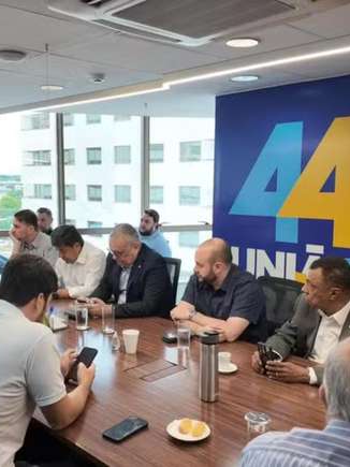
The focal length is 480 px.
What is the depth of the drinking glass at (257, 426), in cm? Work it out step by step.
Edges: (244, 419), (271, 419)
Actual span ≈ 8.7 cm
Span in the image = 271 - 244 = 27 px
Depth = focal length * actual span / span in the image = 480 * 8.7 / 27 = 154.7 cm
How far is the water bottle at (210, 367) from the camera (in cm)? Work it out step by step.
Edges: (209, 332), (208, 402)
Actual span ≈ 26.1 cm
Span in the image = sqrt((209 - 208)^2 + (402 - 332)^2) = 70 px
Depth = focal length * actual span / span in the image = 480 * 26.1 / 70 = 179.0 cm
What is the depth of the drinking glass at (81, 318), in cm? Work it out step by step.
Edges: (81, 303), (82, 330)
Actual span ≈ 15.5 cm
Span in the image = sqrt((82 - 81)^2 + (330 - 303)^2) = 27 px
Depth = focal length * actual span / span in the image = 480 * 15.5 / 27 = 275.6 cm
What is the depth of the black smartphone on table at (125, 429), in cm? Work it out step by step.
Edges: (105, 439), (144, 418)
Actual span ≈ 14.2 cm
Span in the image = sqrt((144 - 105)^2 + (439 - 418)^2) = 44 px
Depth = focal length * actual span / span in the image = 480 * 14.2 / 44 = 154.9 cm
